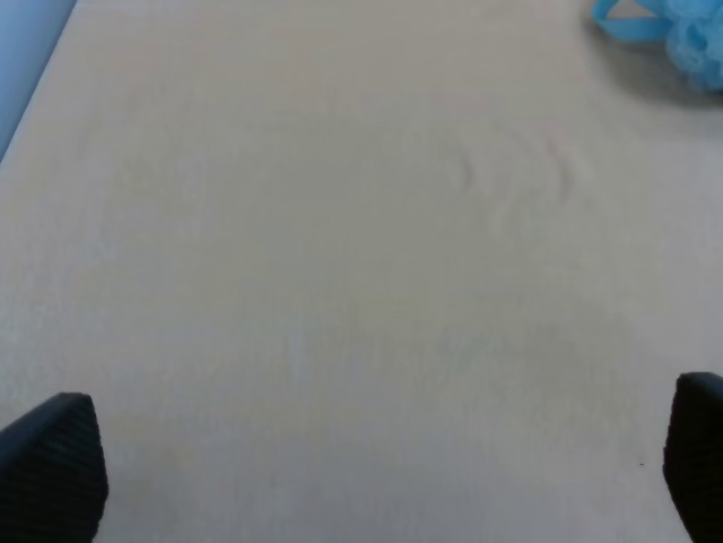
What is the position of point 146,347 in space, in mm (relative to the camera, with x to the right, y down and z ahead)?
(-124, 42, 392)

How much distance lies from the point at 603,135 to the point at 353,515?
31.1 centimetres

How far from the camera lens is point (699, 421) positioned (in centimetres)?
10.9

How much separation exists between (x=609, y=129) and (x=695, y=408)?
415 mm

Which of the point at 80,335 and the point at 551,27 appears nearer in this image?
the point at 80,335

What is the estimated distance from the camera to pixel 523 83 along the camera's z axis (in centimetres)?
51.3

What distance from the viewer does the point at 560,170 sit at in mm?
468

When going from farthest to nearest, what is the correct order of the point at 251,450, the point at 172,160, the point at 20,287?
the point at 172,160, the point at 20,287, the point at 251,450

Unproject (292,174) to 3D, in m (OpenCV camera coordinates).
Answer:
(-0.049, -0.066, 0.463)

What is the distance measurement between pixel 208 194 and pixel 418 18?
23.1 cm

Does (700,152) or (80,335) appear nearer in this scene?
(80,335)

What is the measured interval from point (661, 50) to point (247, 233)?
13.75 inches

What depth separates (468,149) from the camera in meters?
0.477

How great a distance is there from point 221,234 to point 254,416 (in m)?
0.124

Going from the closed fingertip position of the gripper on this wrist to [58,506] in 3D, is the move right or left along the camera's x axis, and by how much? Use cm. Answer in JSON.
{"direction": "left", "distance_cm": 5.0}

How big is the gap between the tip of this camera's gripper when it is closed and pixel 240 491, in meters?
0.253

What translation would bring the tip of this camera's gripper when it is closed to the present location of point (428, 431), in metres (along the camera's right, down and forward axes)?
(0.030, 0.057, 0.248)

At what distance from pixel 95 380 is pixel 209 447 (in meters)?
0.076

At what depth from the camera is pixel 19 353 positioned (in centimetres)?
38.9

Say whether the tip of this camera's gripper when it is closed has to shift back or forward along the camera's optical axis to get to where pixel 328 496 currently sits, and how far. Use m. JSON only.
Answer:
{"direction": "forward", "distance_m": 0.229}

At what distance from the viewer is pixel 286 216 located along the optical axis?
1.456ft

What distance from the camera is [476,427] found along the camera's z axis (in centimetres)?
37.0

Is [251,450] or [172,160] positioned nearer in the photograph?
[251,450]

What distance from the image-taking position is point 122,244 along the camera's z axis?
430 mm

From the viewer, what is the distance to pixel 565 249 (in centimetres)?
43.3

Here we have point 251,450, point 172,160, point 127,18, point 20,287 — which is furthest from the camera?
point 127,18

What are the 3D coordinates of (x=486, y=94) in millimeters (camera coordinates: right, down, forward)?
(89, -131, 506)
